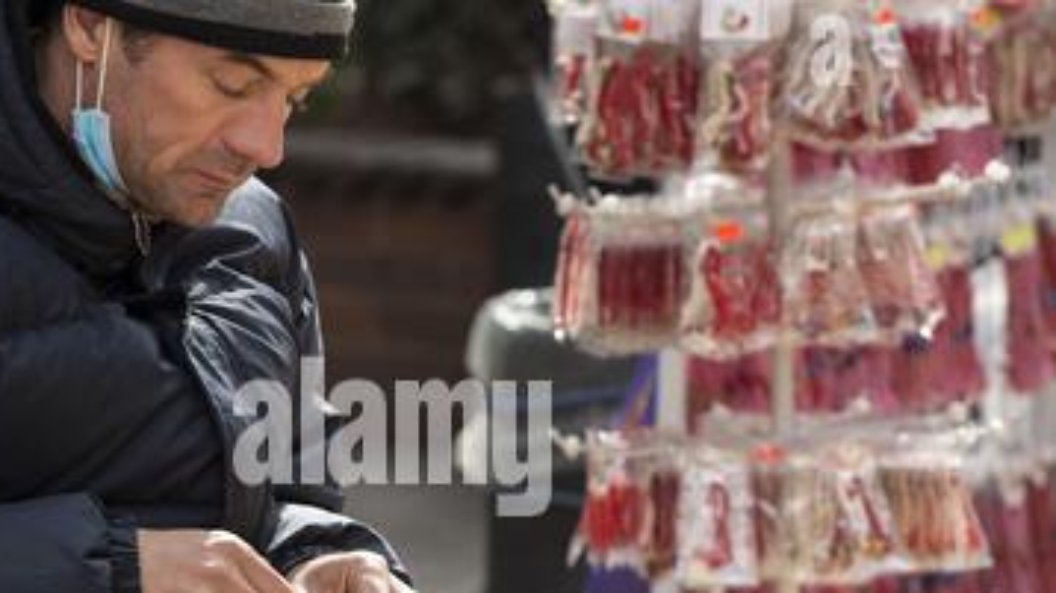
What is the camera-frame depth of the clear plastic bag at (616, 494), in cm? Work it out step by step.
Edges: (626, 430), (608, 568)
True span across the view ≈ 19.3 cm
Span in pixels = √((626 − 608)² + (568 − 430)²) = 139 px
Focal length ≈ 4900 px
Distance = focal length × true span ÷ span in pixels = 4900 × 19.3 ÷ 139 = 680.4 cm
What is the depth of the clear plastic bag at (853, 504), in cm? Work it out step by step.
Edges: (846, 442), (846, 584)
True span across the view ≈ 19.3 cm
Span in pixels = 584 − 442 = 142 px
Distance = focal length × true span ÷ span in pixels = 4900 × 19.3 ÷ 142 = 666.0 cm
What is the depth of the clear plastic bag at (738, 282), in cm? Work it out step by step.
Edges: (735, 208), (734, 355)
True span across the view ≈ 19.8 cm
Span in pixels = √((735 − 734)² + (355 − 208)²) = 147 px
Distance = focal length × true span ÷ span in pixels = 4900 × 19.8 ÷ 147 = 660.0 cm
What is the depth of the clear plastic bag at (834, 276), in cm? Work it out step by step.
Edges: (810, 210), (834, 344)
True span across the view ≈ 18.2 cm
Span in pixels = √((834 − 810)² + (344 − 210)²) = 136 px
Distance = focal length × true span ÷ span in pixels = 4900 × 18.2 ÷ 136 = 655.7 cm
